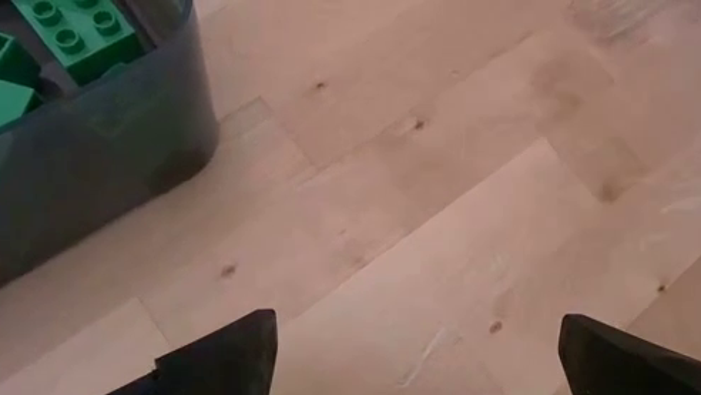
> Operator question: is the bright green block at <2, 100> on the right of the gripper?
no
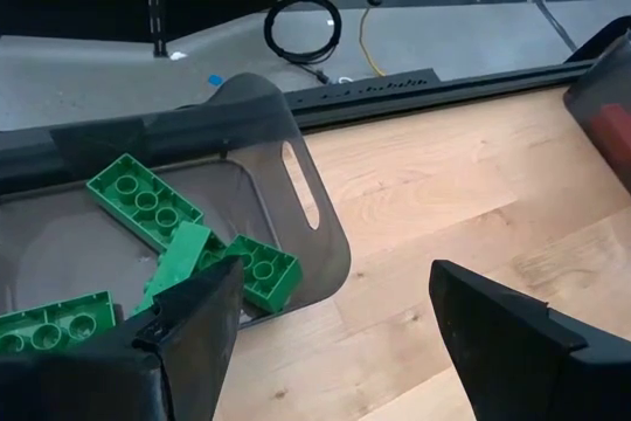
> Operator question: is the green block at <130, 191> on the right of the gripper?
no
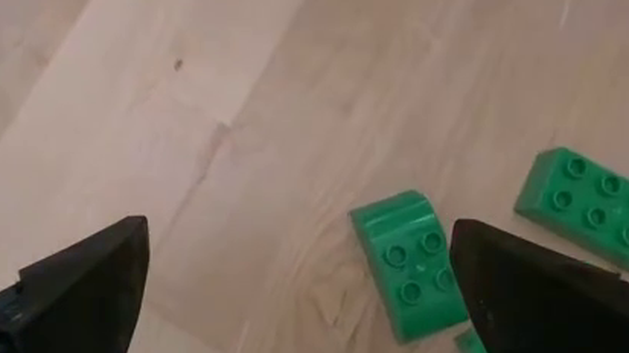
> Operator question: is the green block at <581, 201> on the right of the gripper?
yes
